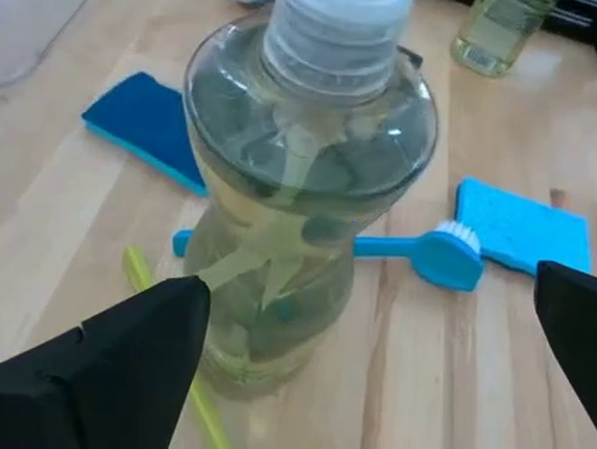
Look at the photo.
Horizontally, the bottle at column 310, row 183 is offset from the gripper to the left.
